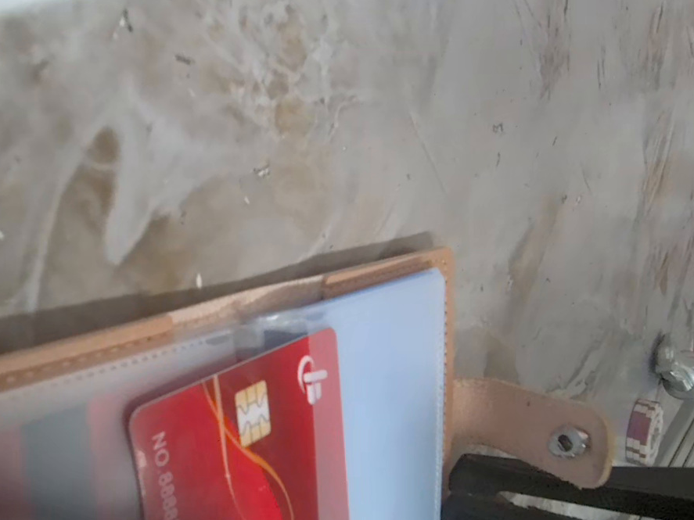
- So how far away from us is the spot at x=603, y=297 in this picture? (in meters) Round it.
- 0.31m.
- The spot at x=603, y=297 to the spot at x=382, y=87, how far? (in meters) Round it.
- 0.21m.
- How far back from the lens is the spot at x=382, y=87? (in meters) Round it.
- 0.15m.
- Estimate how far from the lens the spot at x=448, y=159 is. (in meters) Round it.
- 0.18m.
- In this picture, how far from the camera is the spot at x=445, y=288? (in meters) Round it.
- 0.17m.
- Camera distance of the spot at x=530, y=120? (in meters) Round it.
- 0.22m.
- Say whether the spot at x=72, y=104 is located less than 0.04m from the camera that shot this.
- No.
